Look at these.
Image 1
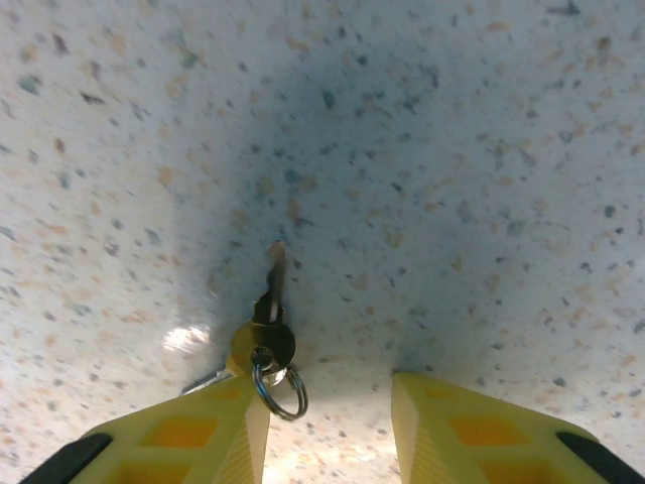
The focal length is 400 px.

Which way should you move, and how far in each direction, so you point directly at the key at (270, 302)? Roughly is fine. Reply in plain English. The end effector points straight at the key at (270, 302) after shifting 1 cm to the left and 2 cm up.
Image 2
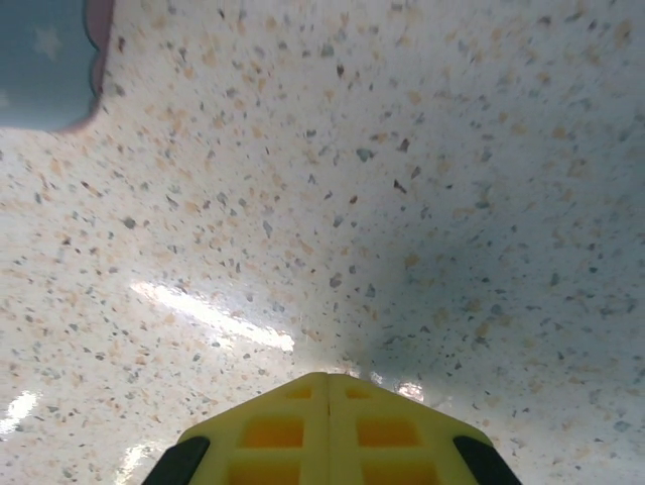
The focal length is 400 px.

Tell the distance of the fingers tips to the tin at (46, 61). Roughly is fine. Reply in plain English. From the fingertips, the distance to the tin at (46, 61) comes to 10 cm.
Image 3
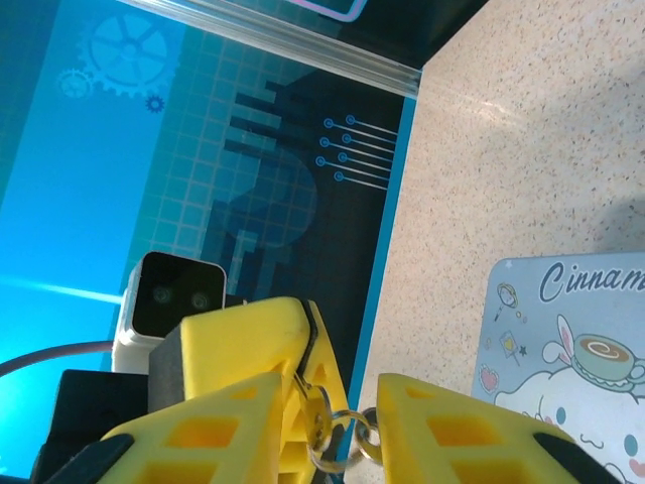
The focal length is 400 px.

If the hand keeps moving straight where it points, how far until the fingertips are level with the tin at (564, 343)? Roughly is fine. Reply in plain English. The gripper's remaining advance to be level with the tin at (564, 343) is 9 cm.
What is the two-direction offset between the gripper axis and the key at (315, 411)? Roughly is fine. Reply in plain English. The horizontal and vertical correction to target the key at (315, 411) is 0 cm to the left and 2 cm down.
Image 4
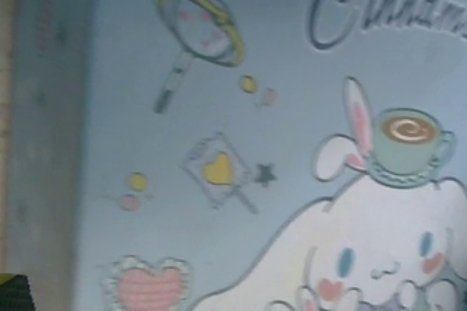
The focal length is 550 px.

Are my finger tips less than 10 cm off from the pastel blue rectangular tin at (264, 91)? yep
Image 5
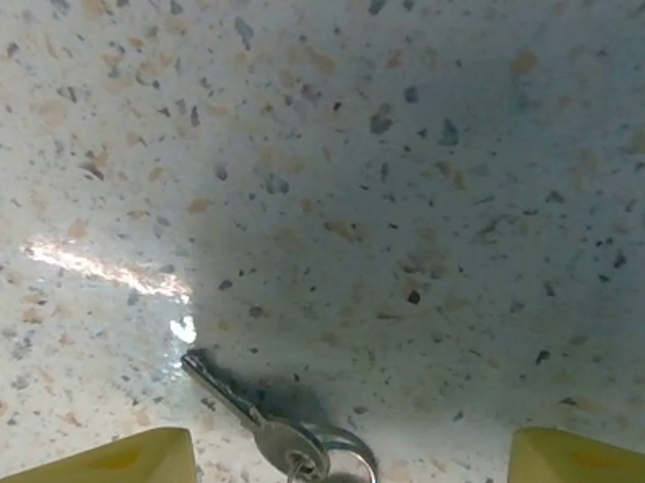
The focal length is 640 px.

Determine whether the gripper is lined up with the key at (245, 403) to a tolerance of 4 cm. yep
